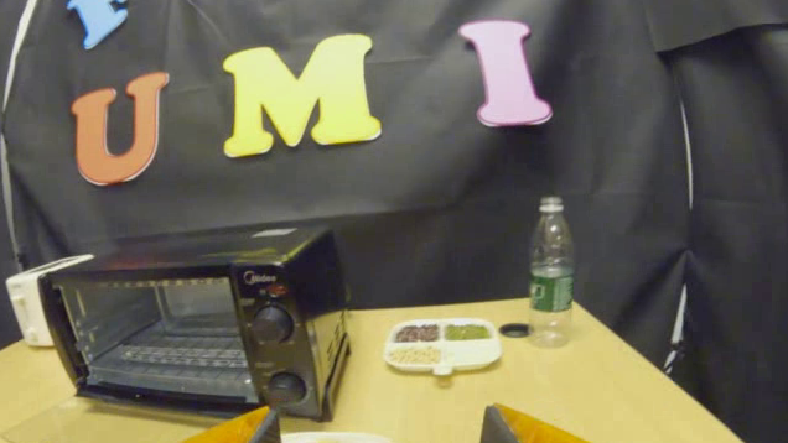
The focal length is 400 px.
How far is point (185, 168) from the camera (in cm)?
81.2
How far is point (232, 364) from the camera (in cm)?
44.7
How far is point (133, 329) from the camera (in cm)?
50.0
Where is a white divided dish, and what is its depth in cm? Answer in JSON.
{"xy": [444, 355], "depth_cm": 49.8}
